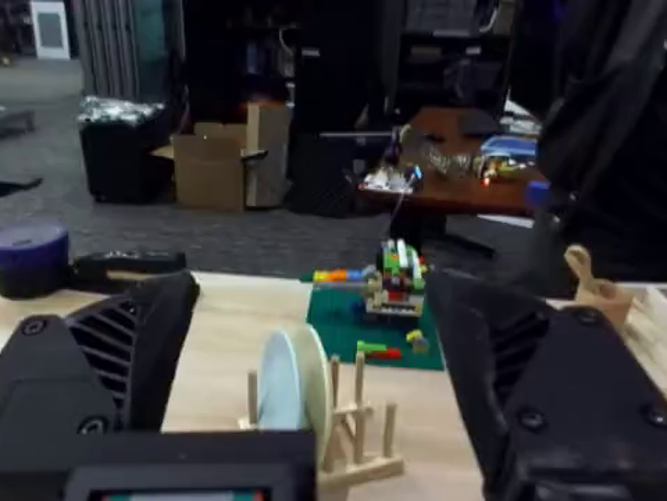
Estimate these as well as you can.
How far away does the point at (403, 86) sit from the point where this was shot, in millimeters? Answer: About 3646 millimeters.
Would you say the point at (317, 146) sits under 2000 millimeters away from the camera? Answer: No.
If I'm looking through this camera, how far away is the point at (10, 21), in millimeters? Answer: About 5535 millimeters.
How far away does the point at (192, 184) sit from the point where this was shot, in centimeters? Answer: About 330 centimeters.
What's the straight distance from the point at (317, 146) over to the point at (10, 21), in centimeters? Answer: About 467 centimeters.
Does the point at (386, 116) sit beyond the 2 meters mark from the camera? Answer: Yes.
